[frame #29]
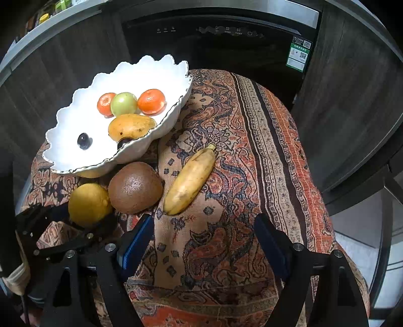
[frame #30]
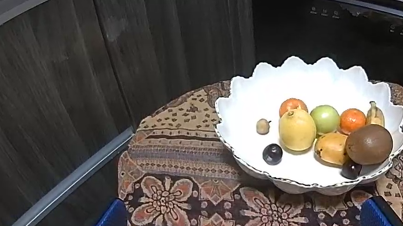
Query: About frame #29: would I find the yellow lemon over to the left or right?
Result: left
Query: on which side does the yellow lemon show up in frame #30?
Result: right
